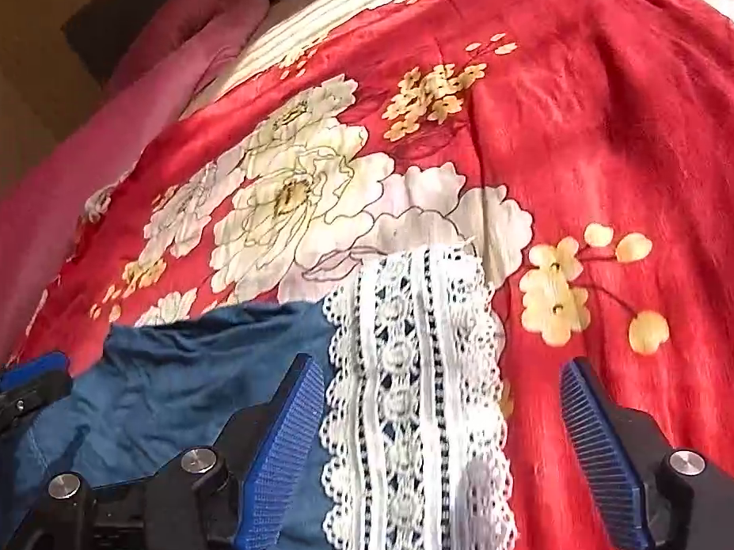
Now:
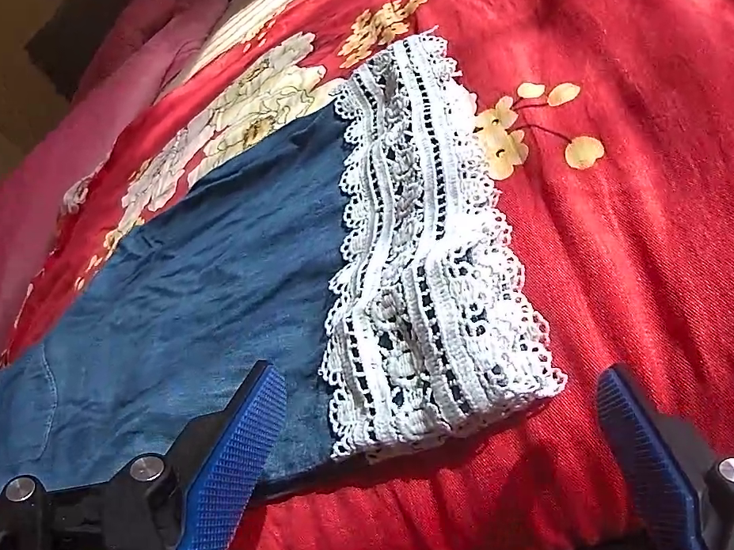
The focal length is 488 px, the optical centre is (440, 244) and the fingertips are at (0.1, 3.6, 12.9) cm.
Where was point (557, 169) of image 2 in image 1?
[619, 351]
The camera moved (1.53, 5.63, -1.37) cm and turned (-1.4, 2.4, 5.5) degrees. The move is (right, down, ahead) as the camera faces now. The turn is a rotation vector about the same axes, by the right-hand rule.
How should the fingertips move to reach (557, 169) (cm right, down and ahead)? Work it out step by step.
In image 1: (619, 351)
Lens distortion: small
With the camera's turn undone = (619, 351) rotated by (1.4, -2.4, -5.5) degrees = (604, 321)
Shift in y = 321 - 169 = 152 px
Pixels from centre = 321 - 244 = 77 px
Depth = (focal length × move down - pixels from centre × move ahead) / shift = (488 × 5.63 - 77 × (-1.37)) / 152 = (2747.44 - (-105.49)) / 152 = 2852.93 / 152 = 18.8 cm
Right of the camera = (x - centre x) × depth / focal length = (557 - 440) × 18.8 / 488 = 4.5 cm
Down from the camera = (y - centre y) × depth / focal length = (169 - 244) × 18.8 / 488 = -2.9 cm
From the fingertips = (right, down, depth) - fingertips = (4.5, -2.9, 18.8) - (0.1, 3.6, 12.9) = (4.4, -6.5, 5.9) cm
Would the fingertips close on that exact spot? no
